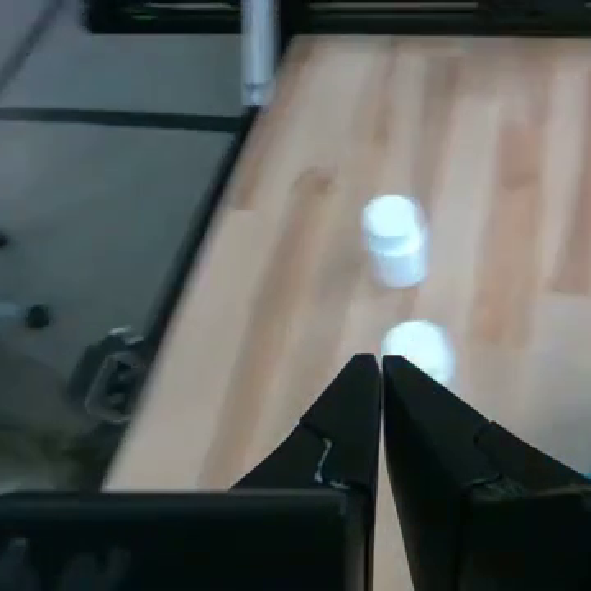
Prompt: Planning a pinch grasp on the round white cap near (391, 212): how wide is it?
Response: 3.9 cm

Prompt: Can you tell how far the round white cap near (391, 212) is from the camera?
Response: 36.6 cm

